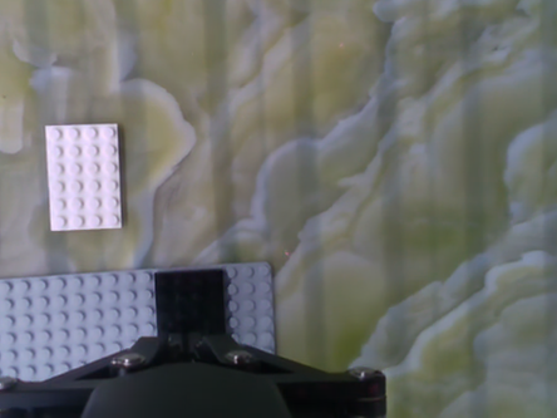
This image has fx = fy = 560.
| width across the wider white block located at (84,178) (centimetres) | 3.3 |
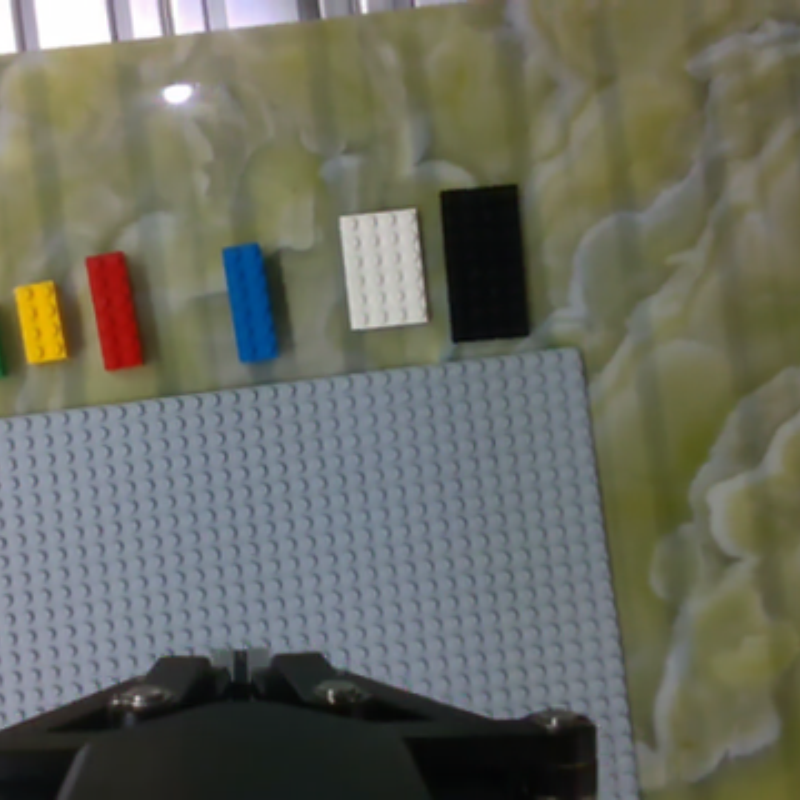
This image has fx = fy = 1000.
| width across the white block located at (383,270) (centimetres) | 3.2 |
